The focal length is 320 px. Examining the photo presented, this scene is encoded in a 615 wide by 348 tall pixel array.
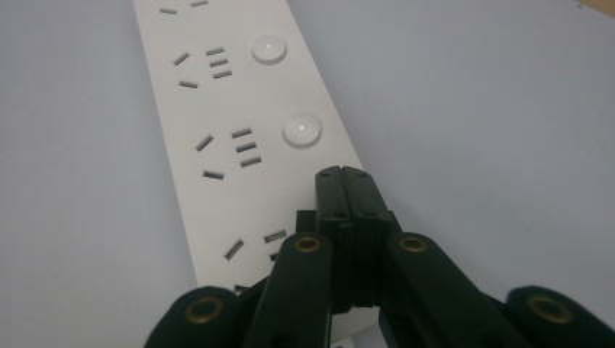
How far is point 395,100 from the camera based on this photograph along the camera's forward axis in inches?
6.53

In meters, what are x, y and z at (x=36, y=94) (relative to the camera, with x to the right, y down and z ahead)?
(-0.136, -0.040, 0.158)

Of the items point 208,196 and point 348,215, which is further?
point 208,196

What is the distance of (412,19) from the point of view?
18.8cm

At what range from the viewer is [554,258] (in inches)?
5.47

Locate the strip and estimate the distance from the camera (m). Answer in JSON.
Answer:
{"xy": [218, 109], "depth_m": 0.123}

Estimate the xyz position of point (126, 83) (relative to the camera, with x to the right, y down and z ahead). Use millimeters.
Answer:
(-94, -47, 163)

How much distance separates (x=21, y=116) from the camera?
0.503 ft

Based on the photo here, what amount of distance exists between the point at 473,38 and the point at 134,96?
19.3cm

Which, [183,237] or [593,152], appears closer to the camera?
[183,237]

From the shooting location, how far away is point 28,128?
151 millimetres

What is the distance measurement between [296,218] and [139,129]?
102 millimetres

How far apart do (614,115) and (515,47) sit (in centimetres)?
6.3

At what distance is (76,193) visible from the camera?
14.0cm

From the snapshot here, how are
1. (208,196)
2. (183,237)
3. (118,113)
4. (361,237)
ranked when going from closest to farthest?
(361,237) → (208,196) → (183,237) → (118,113)

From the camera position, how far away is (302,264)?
6.3 centimetres

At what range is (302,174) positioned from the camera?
0.114m

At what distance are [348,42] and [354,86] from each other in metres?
0.030
